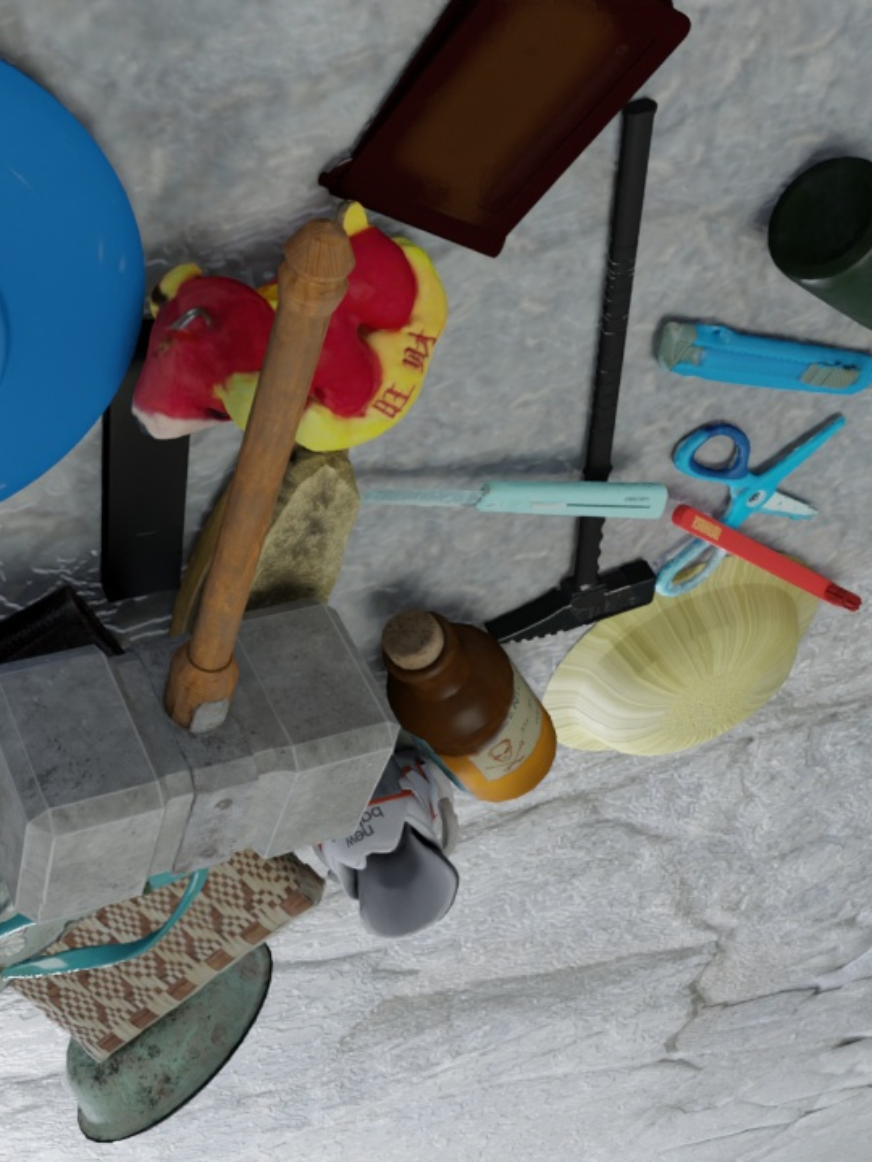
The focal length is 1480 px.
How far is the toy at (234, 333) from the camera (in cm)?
55.8
